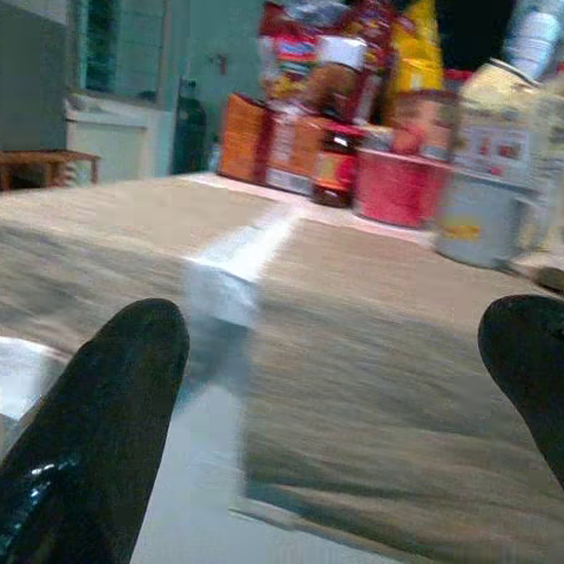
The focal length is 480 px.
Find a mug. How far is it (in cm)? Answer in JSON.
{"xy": [487, 214], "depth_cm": 41.9}
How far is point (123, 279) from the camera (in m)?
0.302
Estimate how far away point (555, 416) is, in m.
0.079
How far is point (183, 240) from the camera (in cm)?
33.6
